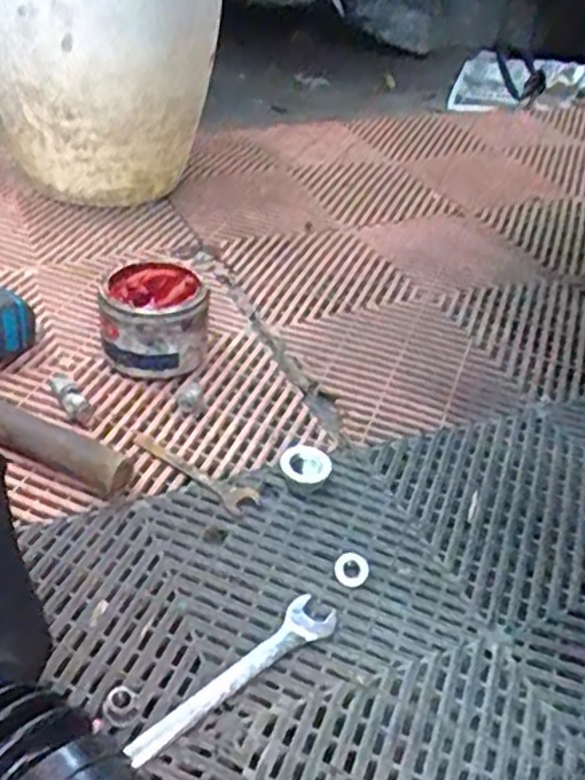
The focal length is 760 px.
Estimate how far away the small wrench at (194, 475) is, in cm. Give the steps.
Edge pixels: (134, 441), (258, 504)
Actual size parallel to the image plane ≈ 11.8 cm
Size in pixels = √((258 − 134)² + (504 − 441)²) = 139 px
Distance from the camera = focal length × actual size ÷ size in pixels = 760 × 11.8 ÷ 139 = 64.5 cm
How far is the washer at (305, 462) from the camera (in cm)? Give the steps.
Edge pixels: (278, 465), (332, 465)
Actual size parallel to the image plane ≈ 4.4 cm
Size in pixels = 332 − 278 = 54 px
Distance from the camera = focal length × actual size ÷ size in pixels = 760 × 4.4 ÷ 54 = 61.9 cm
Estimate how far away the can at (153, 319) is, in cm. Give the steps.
Edge pixels: (153, 259), (153, 380)
Actual size parallel to the image plane ≈ 11.8 cm
Size in pixels = 380 − 259 = 121 px
Distance from the camera = focal length × actual size ÷ size in pixels = 760 × 11.8 ÷ 121 = 74.1 cm
